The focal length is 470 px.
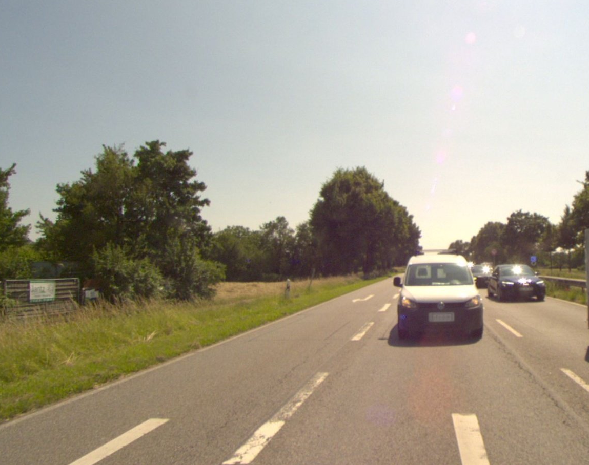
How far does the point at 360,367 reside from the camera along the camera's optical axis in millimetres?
7389

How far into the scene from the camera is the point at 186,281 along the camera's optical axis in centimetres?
2926

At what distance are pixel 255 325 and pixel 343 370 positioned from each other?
20.7ft

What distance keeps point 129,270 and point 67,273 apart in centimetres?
700

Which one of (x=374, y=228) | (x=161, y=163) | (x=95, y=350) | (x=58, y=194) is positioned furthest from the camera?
(x=374, y=228)

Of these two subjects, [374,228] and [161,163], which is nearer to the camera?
[161,163]

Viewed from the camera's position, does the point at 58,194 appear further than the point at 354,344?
Yes

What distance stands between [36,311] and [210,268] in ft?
39.7

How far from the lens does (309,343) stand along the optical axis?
1034 centimetres

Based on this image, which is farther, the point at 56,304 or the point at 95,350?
the point at 56,304

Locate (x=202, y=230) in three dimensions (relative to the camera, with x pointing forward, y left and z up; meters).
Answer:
(34.92, 5.77, 0.06)

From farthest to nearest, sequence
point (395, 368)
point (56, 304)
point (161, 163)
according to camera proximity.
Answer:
point (161, 163), point (56, 304), point (395, 368)

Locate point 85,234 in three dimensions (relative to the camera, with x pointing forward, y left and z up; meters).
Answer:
(33.60, 12.29, -0.30)

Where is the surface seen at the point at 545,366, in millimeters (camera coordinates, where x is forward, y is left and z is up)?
(6489, -3917, -2090)

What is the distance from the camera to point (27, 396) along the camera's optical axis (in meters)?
7.37

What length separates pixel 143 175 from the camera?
107ft

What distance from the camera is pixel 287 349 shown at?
9725mm

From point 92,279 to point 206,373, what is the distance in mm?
22235

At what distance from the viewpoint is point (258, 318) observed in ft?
49.8

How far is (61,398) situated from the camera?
6.91 meters

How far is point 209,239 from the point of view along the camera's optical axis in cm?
3464

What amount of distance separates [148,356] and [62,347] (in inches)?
70.2

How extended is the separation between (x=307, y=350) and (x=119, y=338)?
4.70 meters
